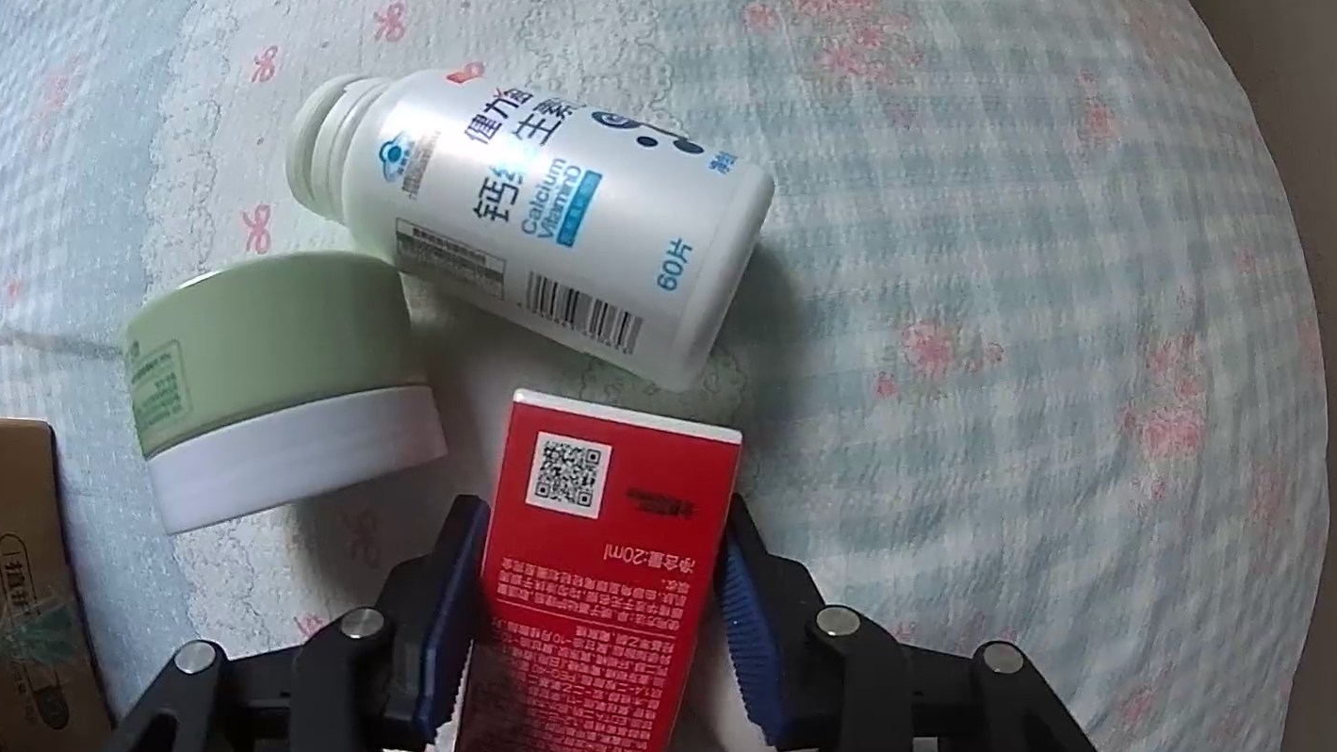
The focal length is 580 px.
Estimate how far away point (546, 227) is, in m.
0.10
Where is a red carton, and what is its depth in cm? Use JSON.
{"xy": [611, 505], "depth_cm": 9.4}
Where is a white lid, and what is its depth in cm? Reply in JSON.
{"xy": [307, 450], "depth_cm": 8.6}
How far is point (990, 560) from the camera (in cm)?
11.6
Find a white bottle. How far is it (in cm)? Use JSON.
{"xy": [584, 224], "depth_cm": 9.3}
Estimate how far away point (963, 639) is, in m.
0.12
